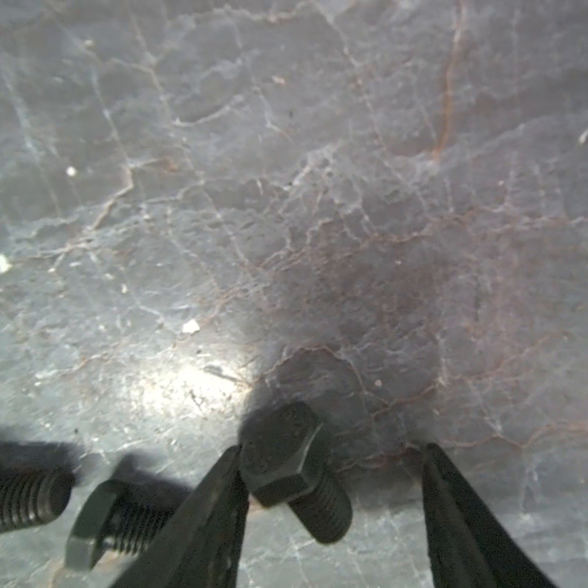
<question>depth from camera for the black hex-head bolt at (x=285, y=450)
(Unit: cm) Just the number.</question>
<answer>8.4</answer>
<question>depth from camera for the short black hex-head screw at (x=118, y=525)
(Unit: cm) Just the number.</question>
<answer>9.0</answer>
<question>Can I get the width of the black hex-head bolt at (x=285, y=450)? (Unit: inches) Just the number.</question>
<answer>0.8</answer>
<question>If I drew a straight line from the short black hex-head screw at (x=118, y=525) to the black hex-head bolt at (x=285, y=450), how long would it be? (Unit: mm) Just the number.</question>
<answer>52</answer>
